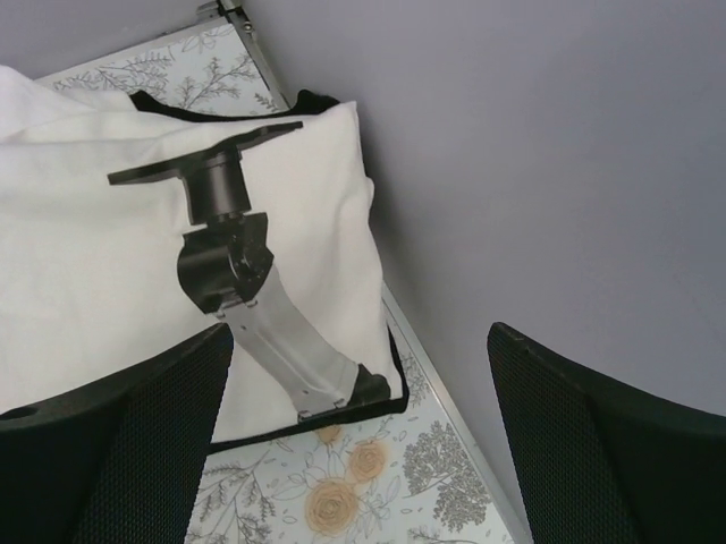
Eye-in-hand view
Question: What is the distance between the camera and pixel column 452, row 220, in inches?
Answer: It's 10.1in away.

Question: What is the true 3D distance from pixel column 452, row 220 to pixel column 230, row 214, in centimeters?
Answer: I get 13.0cm.

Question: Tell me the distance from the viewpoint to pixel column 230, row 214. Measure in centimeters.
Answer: 26.5cm or so.

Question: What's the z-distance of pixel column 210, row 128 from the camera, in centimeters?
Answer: 26.6cm or so.

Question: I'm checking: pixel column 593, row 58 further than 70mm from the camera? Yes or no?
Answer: yes

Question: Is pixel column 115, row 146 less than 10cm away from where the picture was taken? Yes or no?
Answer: no

